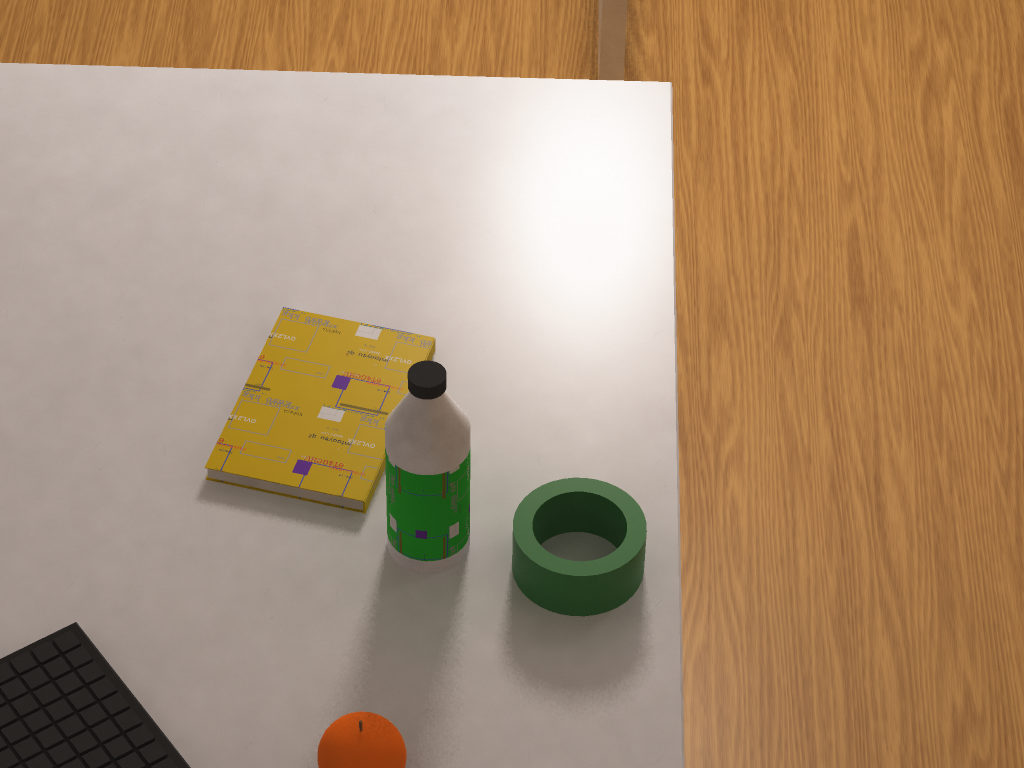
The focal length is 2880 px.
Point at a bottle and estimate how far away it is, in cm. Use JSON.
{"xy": [427, 474], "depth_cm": 224.5}
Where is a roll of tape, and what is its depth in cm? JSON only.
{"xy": [578, 578], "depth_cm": 226.4}
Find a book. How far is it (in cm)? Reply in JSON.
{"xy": [318, 410], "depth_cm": 243.6}
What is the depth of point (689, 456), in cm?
334.4
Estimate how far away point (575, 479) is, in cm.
233.7
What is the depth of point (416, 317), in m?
2.542
